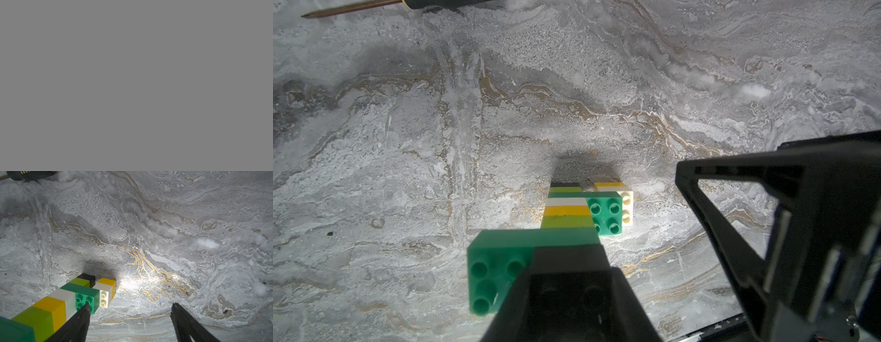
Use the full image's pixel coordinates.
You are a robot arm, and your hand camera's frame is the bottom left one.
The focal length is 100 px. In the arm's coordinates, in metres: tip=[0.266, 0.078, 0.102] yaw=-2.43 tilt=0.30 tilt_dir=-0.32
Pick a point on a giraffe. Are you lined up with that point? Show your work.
Giraffe: at (58, 304)
Going straight down, the gripper lands at: (140, 271)
Error right in the picture ≈ -0.109 m
Error up in the picture ≈ -0.024 m
Picture right, in the arm's axes = (cos(yaw), sin(yaw)) = (cos(-2.43), sin(-2.43)) = (-0.757, -0.653)
Picture up, in the arm's axes = (-sin(yaw), cos(yaw)) = (0.653, -0.757)
Move = error right · picture right + error up · picture up = -0.109 · (-0.757, -0.653) + (-0.024) · (0.653, -0.757) = (0.067, 0.089) m
Target = tip + move = (0.266, 0.078) + (0.067, 0.089) = (0.333, 0.167) m
Distance to move = √(0.067² + 0.089²) = 0.111 m
Lined up (within 0.02 m)? 0.111 ≥ 0.02, so no
